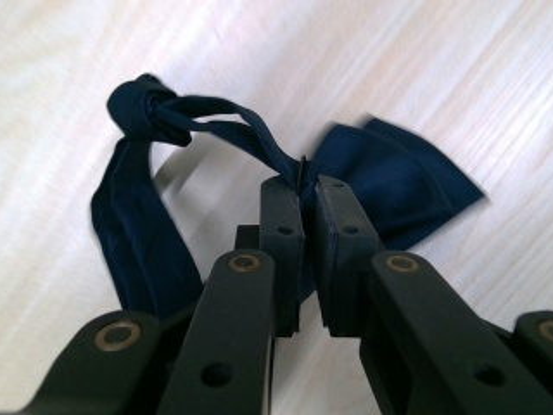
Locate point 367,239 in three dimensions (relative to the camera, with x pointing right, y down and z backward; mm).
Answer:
(20, 7, -82)

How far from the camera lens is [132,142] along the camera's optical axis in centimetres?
12.6

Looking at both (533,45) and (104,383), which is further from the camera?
(533,45)

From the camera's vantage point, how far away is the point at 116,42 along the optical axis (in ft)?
0.475

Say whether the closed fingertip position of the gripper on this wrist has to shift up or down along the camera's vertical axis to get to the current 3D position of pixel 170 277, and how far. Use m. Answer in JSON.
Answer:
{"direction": "down", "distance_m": 0.021}

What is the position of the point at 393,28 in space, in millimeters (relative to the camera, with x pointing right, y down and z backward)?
(42, -65, -135)

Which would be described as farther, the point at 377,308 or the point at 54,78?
the point at 54,78

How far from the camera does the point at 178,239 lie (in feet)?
0.418

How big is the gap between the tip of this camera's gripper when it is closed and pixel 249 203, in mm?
35

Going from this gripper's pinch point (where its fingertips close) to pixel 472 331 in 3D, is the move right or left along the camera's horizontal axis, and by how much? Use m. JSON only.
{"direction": "right", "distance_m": 0.020}

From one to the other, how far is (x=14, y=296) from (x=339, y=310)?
0.446 feet

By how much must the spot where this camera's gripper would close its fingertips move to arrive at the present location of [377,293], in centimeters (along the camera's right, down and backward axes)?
(1.0, 1.5, 3.8)

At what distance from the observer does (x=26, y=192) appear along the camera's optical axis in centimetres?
14.9

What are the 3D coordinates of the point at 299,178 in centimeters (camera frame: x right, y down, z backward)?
(0.8, -0.9, -12.1)

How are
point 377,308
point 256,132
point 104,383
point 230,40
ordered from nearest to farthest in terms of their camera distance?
point 104,383, point 377,308, point 256,132, point 230,40

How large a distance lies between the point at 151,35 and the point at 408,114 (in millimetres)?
101

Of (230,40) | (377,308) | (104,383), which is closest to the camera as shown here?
(104,383)

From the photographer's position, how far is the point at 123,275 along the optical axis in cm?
12.8

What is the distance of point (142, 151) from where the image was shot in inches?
5.03

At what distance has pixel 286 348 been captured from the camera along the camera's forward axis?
0.140 m

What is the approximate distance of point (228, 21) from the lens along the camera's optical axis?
0.140 metres

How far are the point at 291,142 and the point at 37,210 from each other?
4.10 inches

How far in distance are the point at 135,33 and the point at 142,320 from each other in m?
0.122

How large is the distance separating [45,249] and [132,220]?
4.9 cm

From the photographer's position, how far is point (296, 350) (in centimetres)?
13.9

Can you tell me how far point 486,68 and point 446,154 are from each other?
0.111ft

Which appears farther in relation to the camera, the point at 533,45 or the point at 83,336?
the point at 533,45
